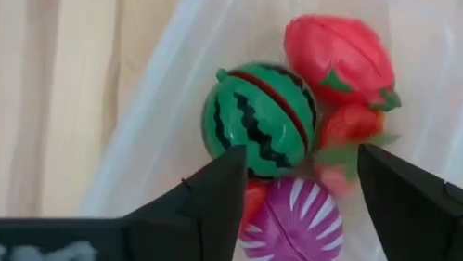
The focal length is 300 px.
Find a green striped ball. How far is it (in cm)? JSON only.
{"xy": [258, 117], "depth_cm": 13.6}
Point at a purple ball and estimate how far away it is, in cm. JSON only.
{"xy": [295, 218], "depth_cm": 14.6}
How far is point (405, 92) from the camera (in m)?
0.198
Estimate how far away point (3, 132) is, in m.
0.204
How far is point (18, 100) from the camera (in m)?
0.207
